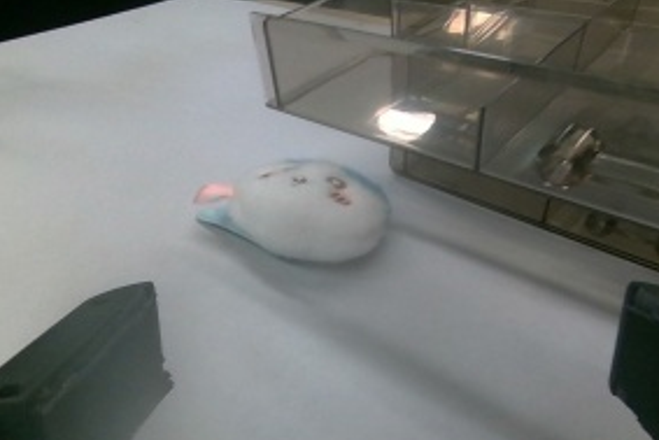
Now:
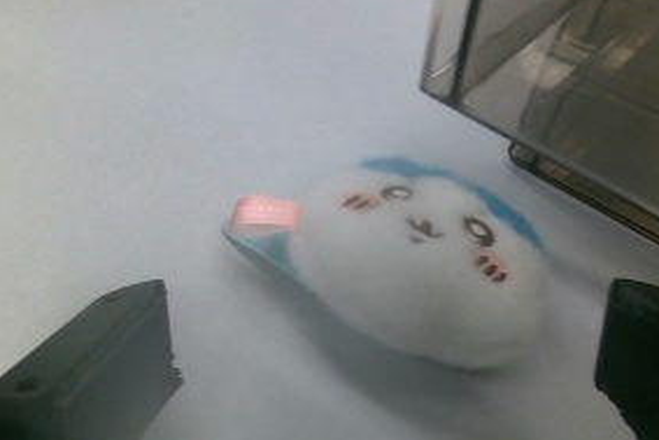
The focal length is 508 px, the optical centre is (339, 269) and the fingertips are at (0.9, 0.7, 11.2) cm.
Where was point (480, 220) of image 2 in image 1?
[338, 177]
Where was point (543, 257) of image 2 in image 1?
[382, 199]
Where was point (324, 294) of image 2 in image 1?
[249, 230]
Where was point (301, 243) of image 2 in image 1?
[236, 204]
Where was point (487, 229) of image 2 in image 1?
[341, 181]
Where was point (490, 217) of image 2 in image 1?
[344, 177]
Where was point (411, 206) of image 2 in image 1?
[295, 172]
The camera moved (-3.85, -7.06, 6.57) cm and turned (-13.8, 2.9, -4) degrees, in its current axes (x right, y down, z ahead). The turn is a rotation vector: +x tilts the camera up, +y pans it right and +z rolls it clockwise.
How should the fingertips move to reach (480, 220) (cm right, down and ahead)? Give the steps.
In image 1: (338, 177)
Lens distortion: small
Corrected for the turn = (338, 177) rotated by (13.8, -2.9, 4) degrees = (323, 41)
Parallax in y = 41 - 220 = -179 px
Pixels from centre = 41 - 269 = -228 px
Depth = (focal length * move down - pixels from centre * move ahead) / parallax = (508 * (-7.06) - (-228) * 6.57) / (-179) = (-3586.48 - (-1497.96)) / (-179) = -2088.52 / (-179) = 11.7 cm
Right of the camera = (x - centre x) * depth / focal length = (480 - 339) * 11.7 / 508 = 3.2 cm
Down from the camera = (y - centre y) * depth / focal length = (220 - 269) * 11.7 / 508 = -1.1 cm
Offset = (right, down, depth) - fingertips = (3.2, -1.1, 11.7) - (0.9, 0.7, 11.2) = (2.3, -1.8, 0.5) cm
Would closing now pinch that exact spot? maybe
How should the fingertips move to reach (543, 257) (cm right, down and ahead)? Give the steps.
In image 1: (382, 199)
Lens distortion: small
Corrected for the turn = (382, 199) rotated by (13.8, -2.9, 4) degrees = (368, 71)
Parallax in y = 71 - 257 = -186 px
Pixels from centre = 71 - 269 = -198 px
Depth = (focal length * move down - pixels from centre * move ahead) / parallax = (508 * (-7.06) - (-198) * 6.57) / (-186) = (-3586.48 - (-1300.86)) / (-186) = -2285.62 / (-186) = 12.3 cm
Right of the camera = (x - centre x) * depth / focal length = (543 - 339) * 12.3 / 508 = 4.9 cm
Down from the camera = (y - centre y) * depth / focal length = (257 - 269) * 12.3 / 508 = -0.3 cm
Offset = (right, down, depth) - fingertips = (4.9, -0.3, 12.3) - (0.9, 0.7, 11.2) = (4.0, -1.0, 1.1) cm
Would closing now pinch that exact spot? maybe
